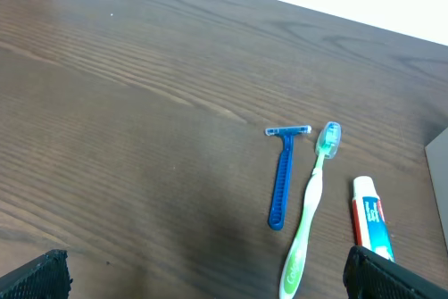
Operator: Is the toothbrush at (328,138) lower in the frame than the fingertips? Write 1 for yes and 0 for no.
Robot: 0.
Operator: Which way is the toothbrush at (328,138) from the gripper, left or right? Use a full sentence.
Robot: Relative to the gripper, the toothbrush at (328,138) is on the right.
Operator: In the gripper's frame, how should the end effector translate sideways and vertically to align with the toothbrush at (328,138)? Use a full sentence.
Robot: To line the gripper up with the toothbrush at (328,138) in its own frame, it should move 12.7 centimetres right and 3.3 centimetres down.
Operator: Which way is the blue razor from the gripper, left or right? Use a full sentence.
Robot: Relative to the gripper, the blue razor is on the right.
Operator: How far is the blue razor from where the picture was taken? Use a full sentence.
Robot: As far as I can tell, the blue razor is 29.7 centimetres from the camera.
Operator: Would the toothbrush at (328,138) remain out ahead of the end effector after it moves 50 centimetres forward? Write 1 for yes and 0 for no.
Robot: 0
